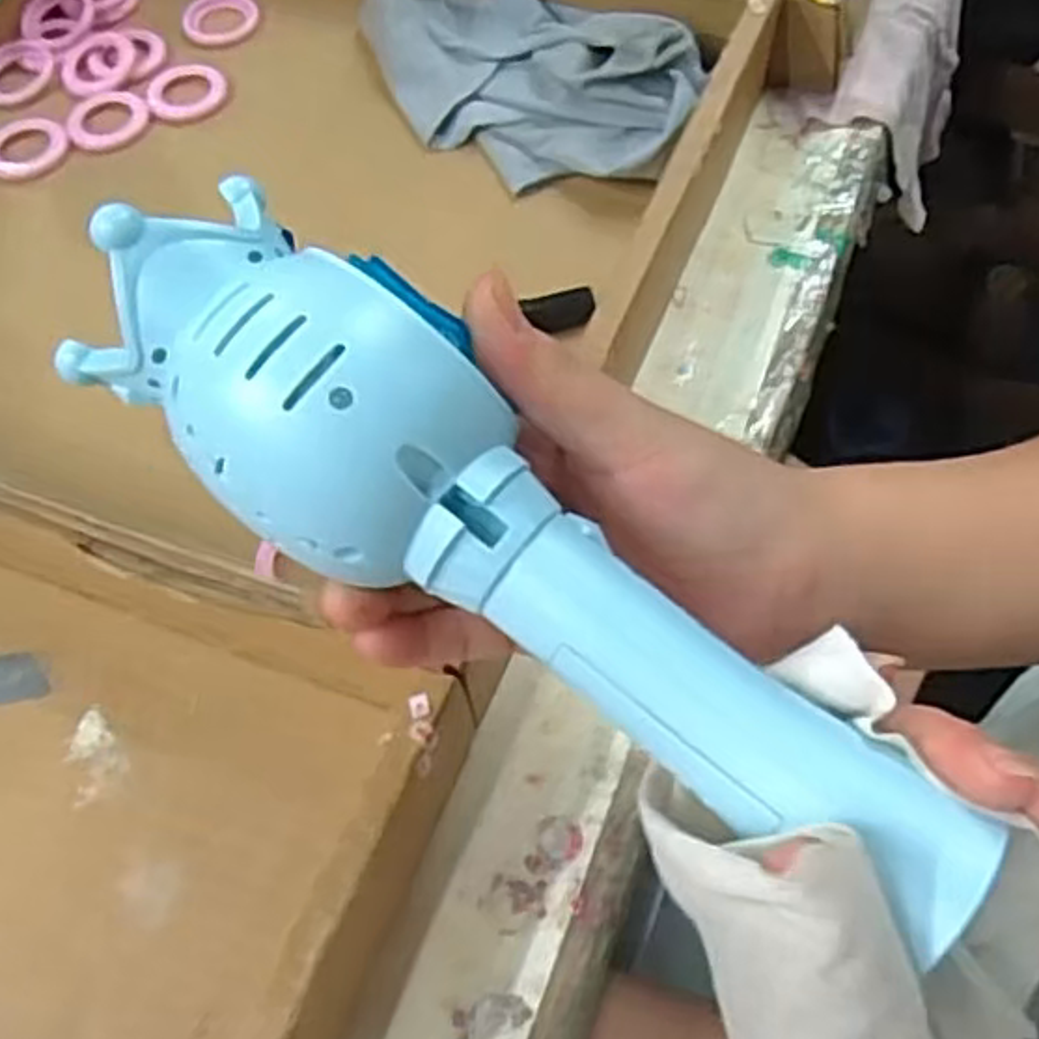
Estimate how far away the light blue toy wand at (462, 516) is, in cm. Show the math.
Edge pixels: (90, 216), (984, 906)
Real size: about 24.8 cm
Size in pixels = sqrt((984 - 90)^2 + (906 - 216)^2) = 1129 px
Focal length: about 1120 px
Distance = focal length * real size / size in pixels = 1120 * 24.8 / 1129 = 24.6 cm
